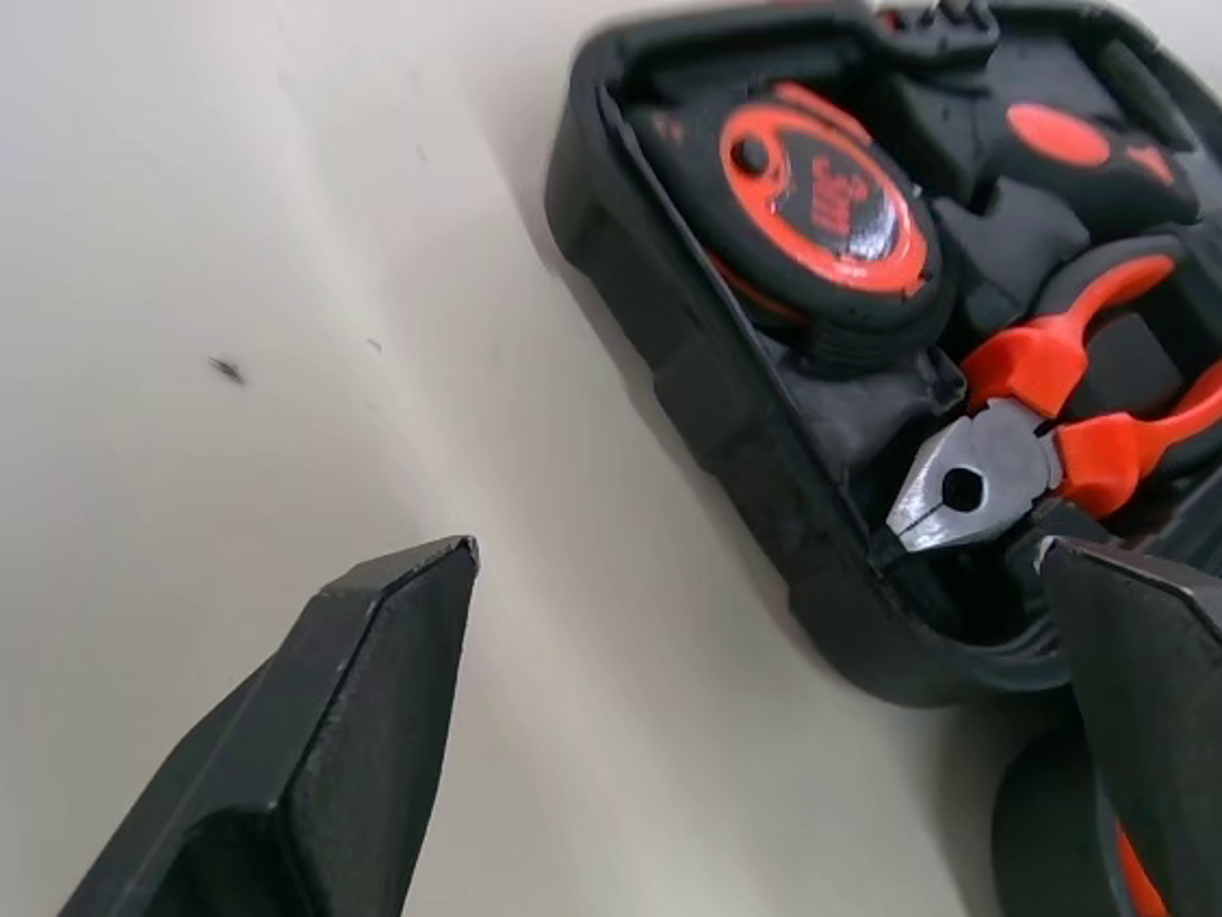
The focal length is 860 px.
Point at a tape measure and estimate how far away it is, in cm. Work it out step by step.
Position in the image: (802, 211)
Endpoints: (731, 97), (897, 356)
Span in the image = sqrt((897 - 731)^2 + (356 - 97)^2) = 308 px
True span: about 6.1 cm
Depth = focal length * true span / span in the image = 860 * 6.1 / 308 = 17.0 cm
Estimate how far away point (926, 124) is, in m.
0.19
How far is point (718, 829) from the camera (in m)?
0.13
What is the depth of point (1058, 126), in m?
0.21
